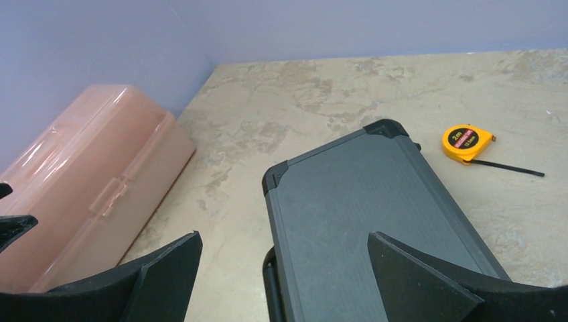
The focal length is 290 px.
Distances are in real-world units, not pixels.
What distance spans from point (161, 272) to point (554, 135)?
0.519 metres

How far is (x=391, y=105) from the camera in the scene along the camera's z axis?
21.64 inches

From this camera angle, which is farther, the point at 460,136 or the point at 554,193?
the point at 460,136

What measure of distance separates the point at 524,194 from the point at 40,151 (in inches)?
31.74

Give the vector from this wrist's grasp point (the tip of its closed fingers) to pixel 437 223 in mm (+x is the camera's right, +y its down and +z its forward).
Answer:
(157, 25, 154)

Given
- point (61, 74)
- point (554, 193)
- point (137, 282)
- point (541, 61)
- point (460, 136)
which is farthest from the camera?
point (61, 74)

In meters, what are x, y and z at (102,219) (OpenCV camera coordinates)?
(-0.350, 0.103, 0.538)

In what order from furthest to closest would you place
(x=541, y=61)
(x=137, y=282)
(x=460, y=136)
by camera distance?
(x=541, y=61), (x=460, y=136), (x=137, y=282)

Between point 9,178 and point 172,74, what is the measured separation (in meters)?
0.463

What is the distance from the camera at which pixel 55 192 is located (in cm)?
48.0

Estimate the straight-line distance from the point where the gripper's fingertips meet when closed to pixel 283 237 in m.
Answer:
0.223

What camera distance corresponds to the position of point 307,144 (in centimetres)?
58.0

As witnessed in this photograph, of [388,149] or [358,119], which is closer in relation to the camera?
[388,149]

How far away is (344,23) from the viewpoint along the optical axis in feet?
2.059

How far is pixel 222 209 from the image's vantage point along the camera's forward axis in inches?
22.51

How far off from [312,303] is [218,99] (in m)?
0.647

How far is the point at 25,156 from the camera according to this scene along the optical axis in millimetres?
569

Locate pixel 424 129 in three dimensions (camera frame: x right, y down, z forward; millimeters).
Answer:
(231, -60, 492)

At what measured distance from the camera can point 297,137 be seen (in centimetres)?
60.1

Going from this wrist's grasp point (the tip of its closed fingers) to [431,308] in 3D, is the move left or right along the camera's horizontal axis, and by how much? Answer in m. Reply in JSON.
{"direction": "right", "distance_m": 0.043}

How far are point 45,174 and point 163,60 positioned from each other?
46.3 centimetres

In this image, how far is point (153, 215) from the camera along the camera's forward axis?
0.645 metres

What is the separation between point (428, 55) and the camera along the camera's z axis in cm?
58.7

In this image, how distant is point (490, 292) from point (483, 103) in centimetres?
51.5

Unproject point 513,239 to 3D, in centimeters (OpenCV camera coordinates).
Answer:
(27.5, 9.1, 35.2)

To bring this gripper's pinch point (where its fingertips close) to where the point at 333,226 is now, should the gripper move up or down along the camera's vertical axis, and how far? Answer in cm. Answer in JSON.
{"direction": "down", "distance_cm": 3.7}

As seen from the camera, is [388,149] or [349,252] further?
[388,149]
